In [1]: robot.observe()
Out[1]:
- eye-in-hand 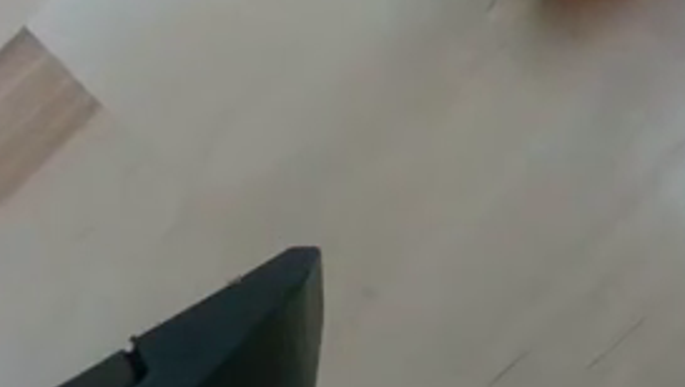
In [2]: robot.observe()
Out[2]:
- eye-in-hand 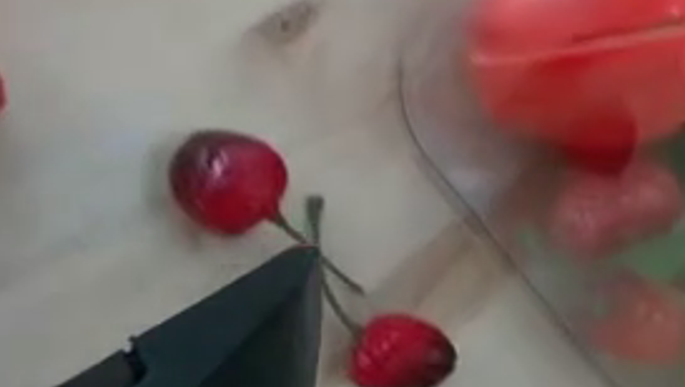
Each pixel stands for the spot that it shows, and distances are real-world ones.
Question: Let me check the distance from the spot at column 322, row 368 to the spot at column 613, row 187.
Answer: Roughly 7.9 cm.

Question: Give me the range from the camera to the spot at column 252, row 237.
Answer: The spot at column 252, row 237 sits about 18.0 cm away.

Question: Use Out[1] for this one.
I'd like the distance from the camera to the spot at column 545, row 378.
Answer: Around 14.3 cm.

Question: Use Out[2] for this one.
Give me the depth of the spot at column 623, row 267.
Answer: It's about 19.3 cm away.

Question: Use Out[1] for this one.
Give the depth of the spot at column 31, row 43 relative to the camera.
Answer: Looks like 16.2 cm.

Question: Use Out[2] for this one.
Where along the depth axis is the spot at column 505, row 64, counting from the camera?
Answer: Looks like 17.1 cm.

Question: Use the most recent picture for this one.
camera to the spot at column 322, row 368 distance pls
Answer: About 18.4 cm.

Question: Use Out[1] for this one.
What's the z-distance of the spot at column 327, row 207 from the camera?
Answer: Maybe 15.1 cm.

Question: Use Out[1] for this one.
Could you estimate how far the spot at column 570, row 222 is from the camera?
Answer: Somewhere near 14.3 cm.

